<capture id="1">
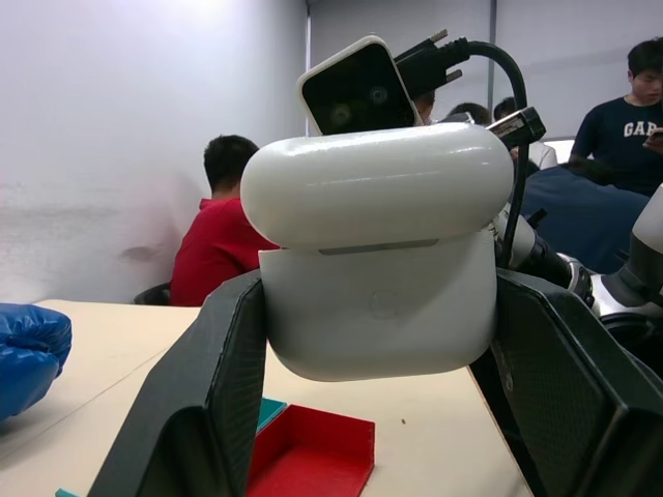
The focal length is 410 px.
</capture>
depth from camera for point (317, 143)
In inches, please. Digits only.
3.1
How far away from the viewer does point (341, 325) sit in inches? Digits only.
3.5
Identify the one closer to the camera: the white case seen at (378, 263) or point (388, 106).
white case seen at (378, 263)
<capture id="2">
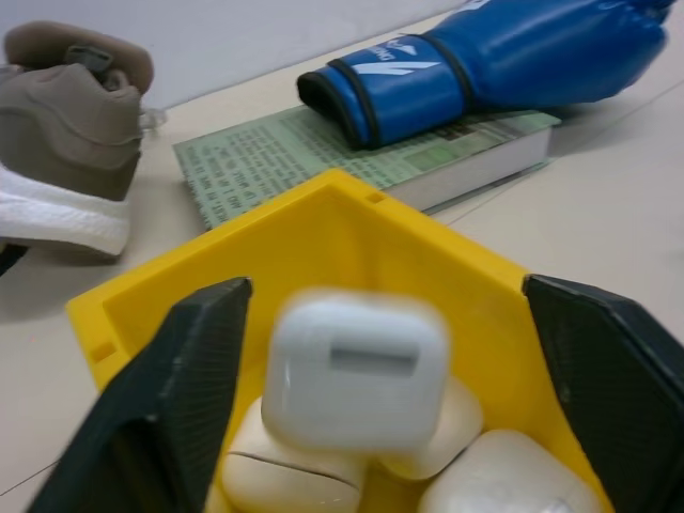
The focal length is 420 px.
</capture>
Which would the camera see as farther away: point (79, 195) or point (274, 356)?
point (79, 195)
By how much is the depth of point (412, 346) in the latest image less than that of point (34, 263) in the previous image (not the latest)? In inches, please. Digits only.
29.9
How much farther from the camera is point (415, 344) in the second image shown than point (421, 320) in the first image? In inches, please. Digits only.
1.1
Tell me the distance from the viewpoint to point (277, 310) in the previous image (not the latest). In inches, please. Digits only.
3.6
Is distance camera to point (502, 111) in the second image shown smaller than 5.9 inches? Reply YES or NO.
NO
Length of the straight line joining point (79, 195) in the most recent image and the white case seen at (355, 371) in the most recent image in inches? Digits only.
8.8
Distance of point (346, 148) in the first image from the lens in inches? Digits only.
3.0
